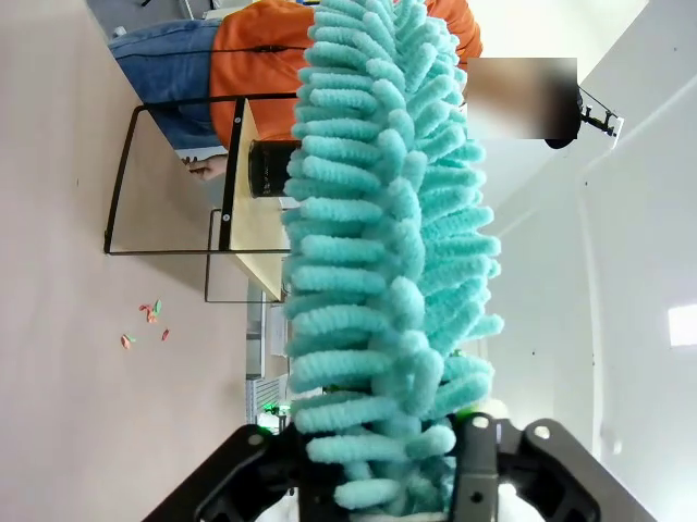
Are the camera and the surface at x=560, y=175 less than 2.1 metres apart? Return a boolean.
False
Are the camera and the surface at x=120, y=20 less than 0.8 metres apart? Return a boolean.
False
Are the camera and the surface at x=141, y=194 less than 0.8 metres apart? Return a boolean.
True
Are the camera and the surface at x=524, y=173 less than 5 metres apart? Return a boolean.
True
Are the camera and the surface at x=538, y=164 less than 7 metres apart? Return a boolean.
True
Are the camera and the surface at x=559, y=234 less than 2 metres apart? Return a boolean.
False
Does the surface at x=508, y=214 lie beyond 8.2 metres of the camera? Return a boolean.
False
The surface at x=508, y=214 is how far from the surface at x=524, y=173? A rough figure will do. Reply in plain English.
The distance separating the surface at x=524, y=173 and the surface at x=508, y=214 is roughly 0.5 metres.
